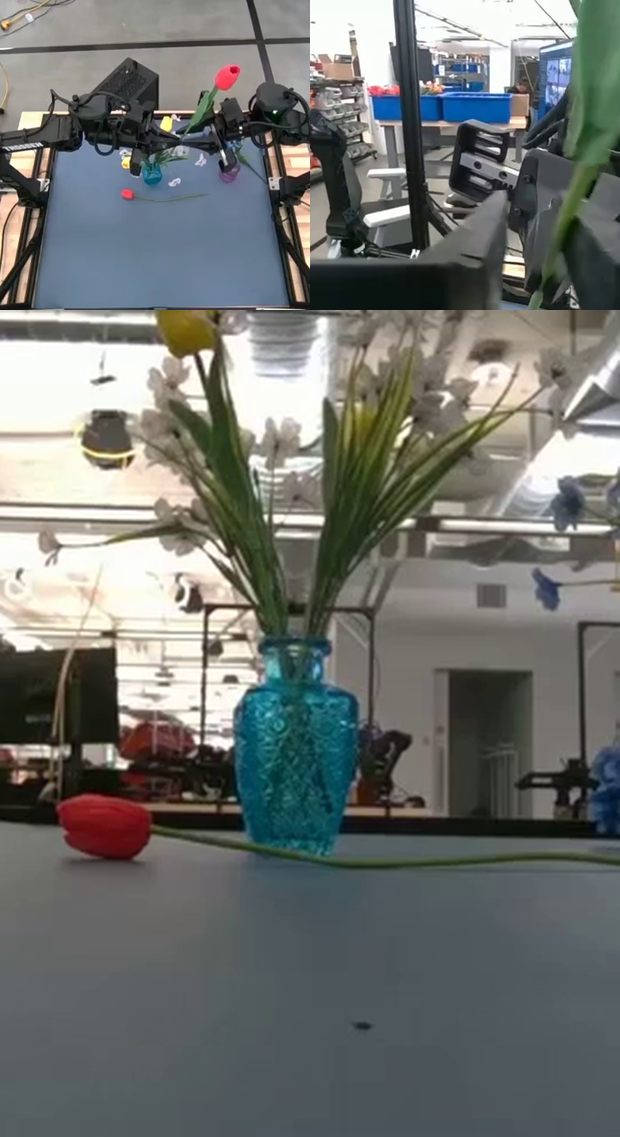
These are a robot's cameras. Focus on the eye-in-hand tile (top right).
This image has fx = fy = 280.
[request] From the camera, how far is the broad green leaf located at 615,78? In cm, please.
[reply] 7.0 cm
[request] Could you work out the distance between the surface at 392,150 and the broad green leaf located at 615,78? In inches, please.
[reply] 101.8 in
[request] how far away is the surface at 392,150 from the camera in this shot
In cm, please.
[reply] 257.1 cm
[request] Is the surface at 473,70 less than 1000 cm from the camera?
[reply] Yes
